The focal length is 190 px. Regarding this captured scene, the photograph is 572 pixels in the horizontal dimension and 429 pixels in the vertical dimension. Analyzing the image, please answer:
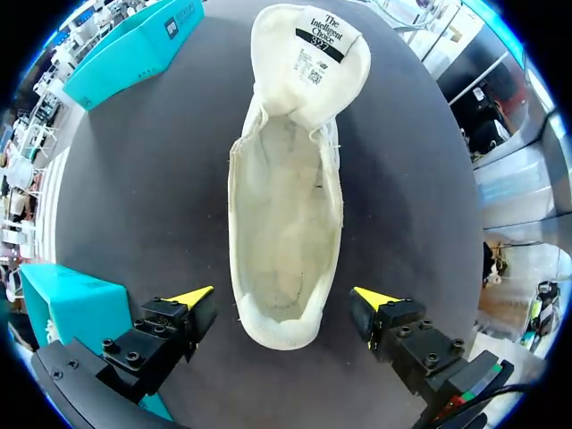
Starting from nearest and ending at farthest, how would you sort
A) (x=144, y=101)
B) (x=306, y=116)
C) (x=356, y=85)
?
(x=356, y=85), (x=306, y=116), (x=144, y=101)

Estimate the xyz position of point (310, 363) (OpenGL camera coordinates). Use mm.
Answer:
(34, -185, -190)

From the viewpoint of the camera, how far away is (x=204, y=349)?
0.186 metres

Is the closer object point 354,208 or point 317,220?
point 317,220

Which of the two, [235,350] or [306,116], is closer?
[306,116]

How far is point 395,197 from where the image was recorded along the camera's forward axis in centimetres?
22.1

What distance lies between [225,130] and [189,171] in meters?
0.073

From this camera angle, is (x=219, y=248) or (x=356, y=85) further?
(x=219, y=248)

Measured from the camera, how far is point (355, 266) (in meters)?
0.207

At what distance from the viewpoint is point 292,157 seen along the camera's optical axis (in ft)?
0.623

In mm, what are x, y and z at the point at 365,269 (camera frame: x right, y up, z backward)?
(98, -61, -207)

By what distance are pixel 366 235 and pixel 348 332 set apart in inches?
4.94

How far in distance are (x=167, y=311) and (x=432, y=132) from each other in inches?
16.46

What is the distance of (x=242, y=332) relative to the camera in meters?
0.193

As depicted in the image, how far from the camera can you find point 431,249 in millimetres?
214

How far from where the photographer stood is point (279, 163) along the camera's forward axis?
0.192 m

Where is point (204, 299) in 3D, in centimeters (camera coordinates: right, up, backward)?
(-4.2, -4.2, -8.6)

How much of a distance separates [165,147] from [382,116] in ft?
1.082

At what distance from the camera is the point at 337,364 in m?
0.190

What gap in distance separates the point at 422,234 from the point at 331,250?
0.619 feet

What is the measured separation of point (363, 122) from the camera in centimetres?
23.3

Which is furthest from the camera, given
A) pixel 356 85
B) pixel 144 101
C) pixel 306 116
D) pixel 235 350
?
pixel 144 101

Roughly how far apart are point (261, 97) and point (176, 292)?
0.748ft
